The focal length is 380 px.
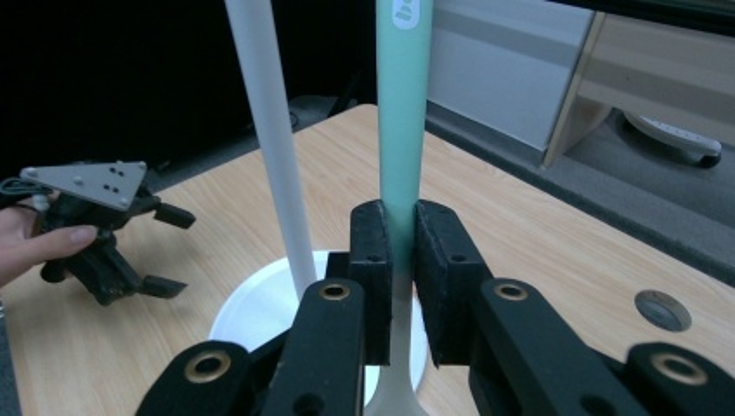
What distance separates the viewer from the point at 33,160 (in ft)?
3.984

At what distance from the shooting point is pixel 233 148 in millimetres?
1718

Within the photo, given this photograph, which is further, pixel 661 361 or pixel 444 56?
pixel 444 56

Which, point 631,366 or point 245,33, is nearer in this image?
point 631,366

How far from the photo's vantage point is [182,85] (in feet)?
4.741

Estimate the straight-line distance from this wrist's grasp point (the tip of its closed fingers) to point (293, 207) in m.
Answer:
0.137

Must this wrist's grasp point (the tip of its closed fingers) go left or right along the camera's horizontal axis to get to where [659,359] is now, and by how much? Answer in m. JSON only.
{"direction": "right", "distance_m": 0.034}

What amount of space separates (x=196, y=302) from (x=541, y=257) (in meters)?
0.387

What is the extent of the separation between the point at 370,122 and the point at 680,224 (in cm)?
123.4

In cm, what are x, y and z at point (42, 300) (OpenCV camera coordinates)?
(-34.8, 10.0, 40.1)

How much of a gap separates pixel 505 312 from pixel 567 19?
1434 millimetres

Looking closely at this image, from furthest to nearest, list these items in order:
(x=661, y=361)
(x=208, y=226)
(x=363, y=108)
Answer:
(x=363, y=108), (x=208, y=226), (x=661, y=361)

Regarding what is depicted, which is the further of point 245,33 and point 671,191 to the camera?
point 671,191

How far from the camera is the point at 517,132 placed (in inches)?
60.27

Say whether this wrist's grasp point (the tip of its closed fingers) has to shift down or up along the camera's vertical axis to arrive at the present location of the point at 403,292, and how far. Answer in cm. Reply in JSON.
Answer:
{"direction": "down", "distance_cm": 1.9}

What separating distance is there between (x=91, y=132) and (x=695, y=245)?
2.049 metres

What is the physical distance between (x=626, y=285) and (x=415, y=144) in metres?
0.426

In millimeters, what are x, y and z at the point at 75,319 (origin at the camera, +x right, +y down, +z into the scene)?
(-299, 115, 384)

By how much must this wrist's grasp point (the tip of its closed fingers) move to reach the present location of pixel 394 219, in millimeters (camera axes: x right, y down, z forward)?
(-2, -3, -12)

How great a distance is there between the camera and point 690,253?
1.173 metres

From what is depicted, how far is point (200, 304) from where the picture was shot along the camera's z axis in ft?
1.297

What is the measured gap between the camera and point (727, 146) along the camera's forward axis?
1588 mm

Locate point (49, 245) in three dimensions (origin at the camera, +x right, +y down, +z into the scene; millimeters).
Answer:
(-257, 31, 302)

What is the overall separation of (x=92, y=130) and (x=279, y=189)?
142.0cm

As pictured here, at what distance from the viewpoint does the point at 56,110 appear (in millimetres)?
1192

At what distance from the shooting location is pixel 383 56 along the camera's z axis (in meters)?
0.082

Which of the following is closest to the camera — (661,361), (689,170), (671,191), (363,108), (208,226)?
(661,361)
